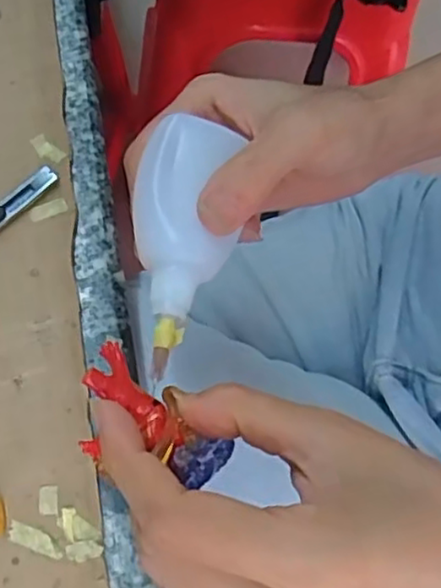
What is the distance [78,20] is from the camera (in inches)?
14.63

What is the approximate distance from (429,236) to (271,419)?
258mm

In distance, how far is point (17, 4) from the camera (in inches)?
14.25

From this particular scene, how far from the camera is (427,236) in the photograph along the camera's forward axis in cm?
44.6

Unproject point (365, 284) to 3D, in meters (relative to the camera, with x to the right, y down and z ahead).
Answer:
(0.091, -0.008, 0.449)

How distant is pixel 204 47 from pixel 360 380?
1.714 feet

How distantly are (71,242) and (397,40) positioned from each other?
600 mm

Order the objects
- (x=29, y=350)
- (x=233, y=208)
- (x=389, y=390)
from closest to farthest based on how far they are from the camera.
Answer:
(x=233, y=208) → (x=29, y=350) → (x=389, y=390)

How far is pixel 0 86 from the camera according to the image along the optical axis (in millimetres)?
346

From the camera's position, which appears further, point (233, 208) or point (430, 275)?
point (430, 275)

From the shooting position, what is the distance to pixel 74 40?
36.7cm

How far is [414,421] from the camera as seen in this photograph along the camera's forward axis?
397 mm

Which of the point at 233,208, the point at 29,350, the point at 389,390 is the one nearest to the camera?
the point at 233,208

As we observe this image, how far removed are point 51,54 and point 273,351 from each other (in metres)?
0.23

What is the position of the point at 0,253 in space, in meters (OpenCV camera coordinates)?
(-0.108, -0.020, 0.315)

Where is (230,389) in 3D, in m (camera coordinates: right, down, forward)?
(0.002, 0.032, 0.235)

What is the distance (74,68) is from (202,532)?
10.65 inches

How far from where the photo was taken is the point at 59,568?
279 mm

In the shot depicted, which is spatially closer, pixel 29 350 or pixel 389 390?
pixel 29 350

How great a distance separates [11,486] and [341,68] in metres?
0.71

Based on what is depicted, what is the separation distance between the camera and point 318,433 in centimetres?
22.7

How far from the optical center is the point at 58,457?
0.29 metres
